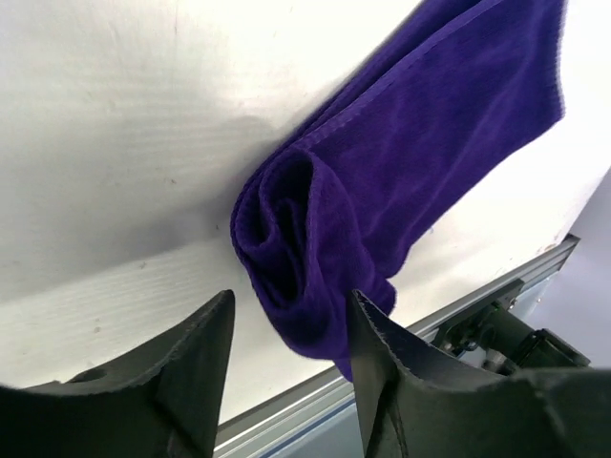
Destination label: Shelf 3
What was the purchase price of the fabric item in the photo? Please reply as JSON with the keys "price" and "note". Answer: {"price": null, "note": "The purchase price cannot be determined from the photo."}
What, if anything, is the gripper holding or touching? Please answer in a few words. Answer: Apparently the purple cloth
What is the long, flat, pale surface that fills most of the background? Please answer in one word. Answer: Table
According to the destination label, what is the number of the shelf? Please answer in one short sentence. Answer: The shelf number is 3.
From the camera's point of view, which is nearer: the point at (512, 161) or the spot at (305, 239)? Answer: Weighing the point at (512, 161) against the spot at (305, 239) for camera distance, the nearer is the spot at (305, 239).
